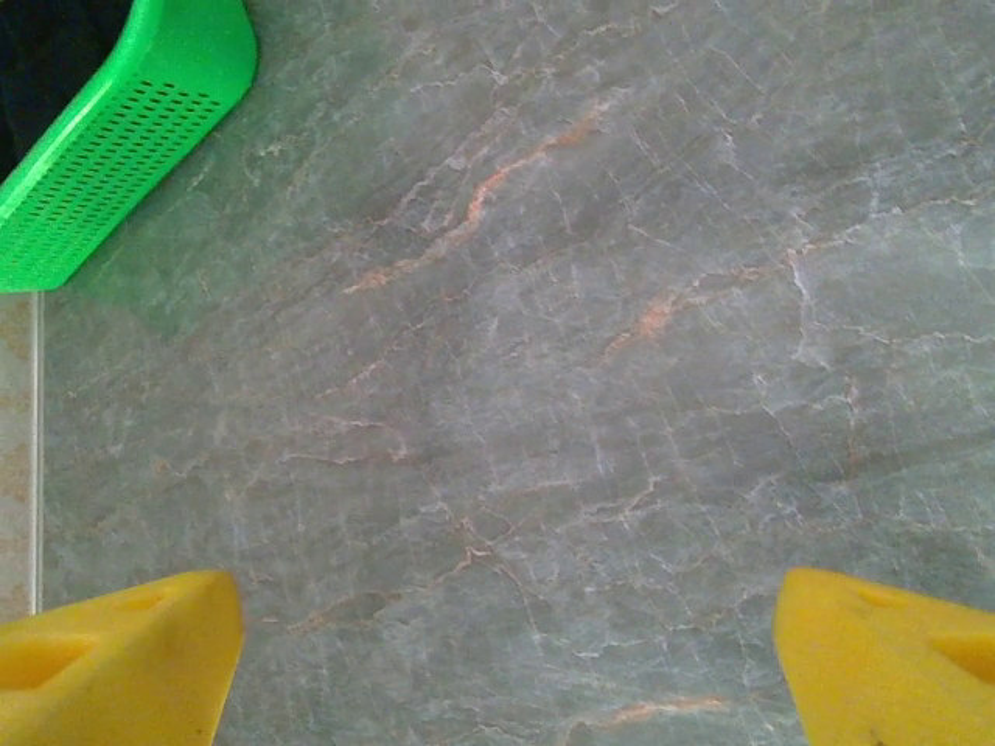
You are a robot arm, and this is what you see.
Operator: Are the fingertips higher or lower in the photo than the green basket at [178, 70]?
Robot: Lower
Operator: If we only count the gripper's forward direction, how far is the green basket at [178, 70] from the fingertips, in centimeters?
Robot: Approximately 31.3 cm
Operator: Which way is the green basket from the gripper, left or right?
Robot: Left
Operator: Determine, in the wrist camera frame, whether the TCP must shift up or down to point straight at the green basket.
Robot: Up
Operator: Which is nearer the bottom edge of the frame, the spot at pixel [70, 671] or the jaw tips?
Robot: The spot at pixel [70, 671]
